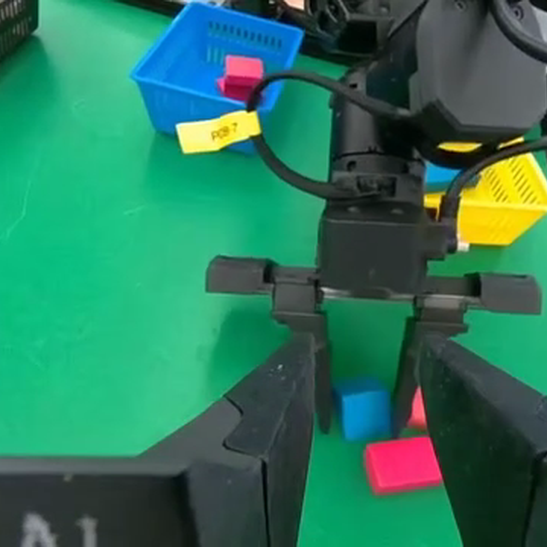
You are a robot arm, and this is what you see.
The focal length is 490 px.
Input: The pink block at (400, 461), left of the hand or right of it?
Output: Going by the photo, right.
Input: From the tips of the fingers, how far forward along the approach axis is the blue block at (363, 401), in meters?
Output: The blue block at (363, 401): 0.148 meters.
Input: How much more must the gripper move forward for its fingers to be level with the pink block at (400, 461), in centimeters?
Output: Looks like 12.9 centimeters.
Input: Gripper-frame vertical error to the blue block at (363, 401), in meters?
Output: Go 0.110 meters down.
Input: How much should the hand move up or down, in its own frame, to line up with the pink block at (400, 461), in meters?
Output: The gripper should go 0.136 meters down.
